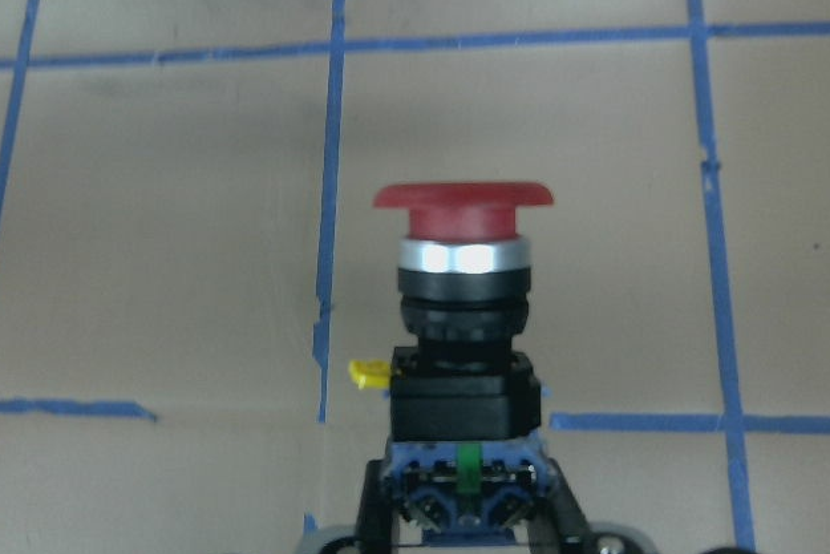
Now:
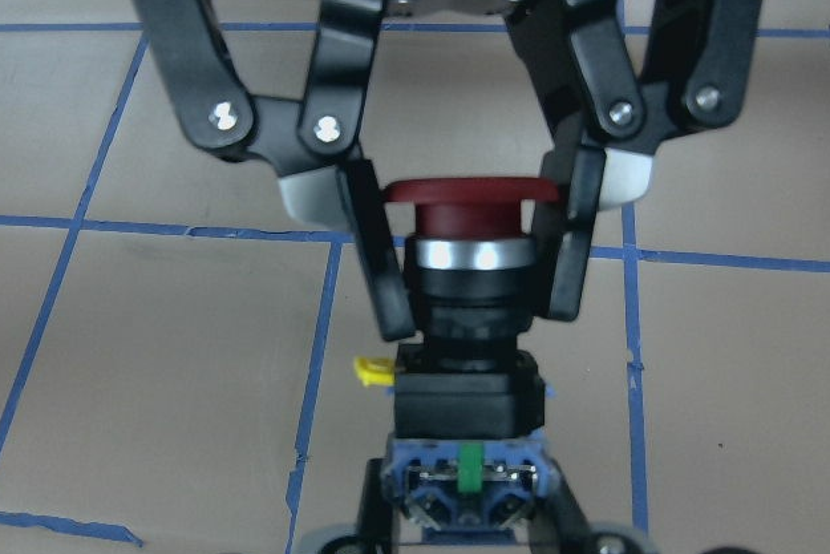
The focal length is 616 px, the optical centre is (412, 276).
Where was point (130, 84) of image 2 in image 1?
out of view
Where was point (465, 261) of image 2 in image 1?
moved
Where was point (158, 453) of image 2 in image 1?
[159, 317]
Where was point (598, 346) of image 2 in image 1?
[666, 146]
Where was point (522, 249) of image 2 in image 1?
moved
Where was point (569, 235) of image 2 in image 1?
moved
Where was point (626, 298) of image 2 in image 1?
[697, 86]
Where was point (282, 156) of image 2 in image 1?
moved
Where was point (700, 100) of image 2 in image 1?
moved
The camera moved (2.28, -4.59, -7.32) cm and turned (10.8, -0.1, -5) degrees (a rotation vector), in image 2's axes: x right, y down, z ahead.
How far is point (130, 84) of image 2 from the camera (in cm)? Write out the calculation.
Match in image 1: out of view, so can't triangulate
Depth ≈ 61.7 cm
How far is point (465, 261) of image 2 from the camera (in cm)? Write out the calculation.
Match in image 1: it moved, so can't triangulate
Depth ≈ 12.5 cm
